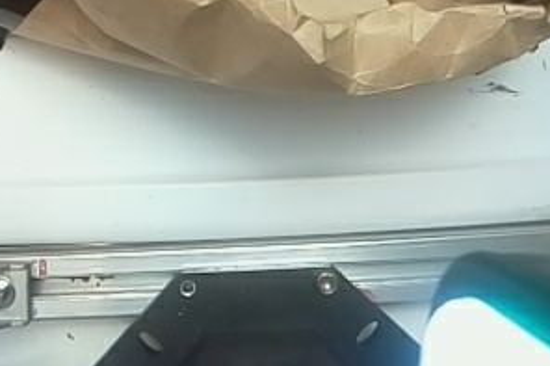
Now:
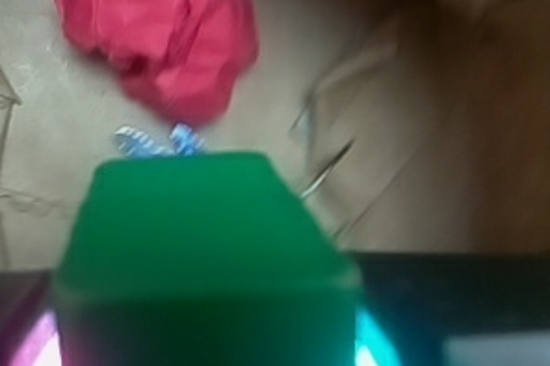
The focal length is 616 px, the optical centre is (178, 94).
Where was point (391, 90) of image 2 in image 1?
out of view
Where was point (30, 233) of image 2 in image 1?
out of view
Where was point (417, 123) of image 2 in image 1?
out of view
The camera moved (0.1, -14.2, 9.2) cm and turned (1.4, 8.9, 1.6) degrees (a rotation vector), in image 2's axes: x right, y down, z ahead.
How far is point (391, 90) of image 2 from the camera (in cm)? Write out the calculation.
Match in image 1: out of view, so can't triangulate
Estimated depth ≈ 19.9 cm
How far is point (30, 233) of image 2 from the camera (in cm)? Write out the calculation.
Match in image 1: out of view, so can't triangulate
Estimated depth ≈ 18.0 cm
